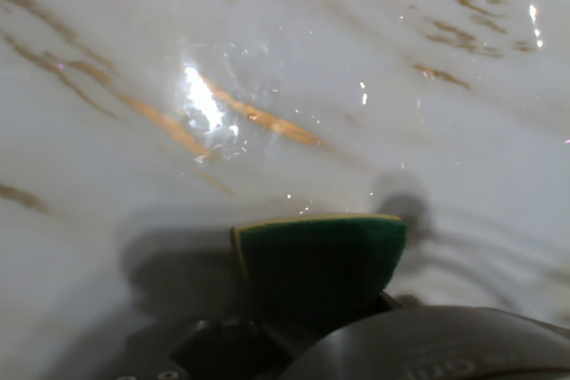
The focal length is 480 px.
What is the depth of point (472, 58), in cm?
21.9
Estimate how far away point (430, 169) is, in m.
0.220
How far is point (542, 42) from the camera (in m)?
0.222
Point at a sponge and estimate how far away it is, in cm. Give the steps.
Location: (320, 259)
Edge pixels: (248, 279), (394, 269)
Size in the image = √((394 - 248)² + (279 - 269)²) = 146 px
True size ≈ 4.9 cm
Depth = focal length × true size / size in the image = 480 × 4.9 / 146 = 16.1 cm
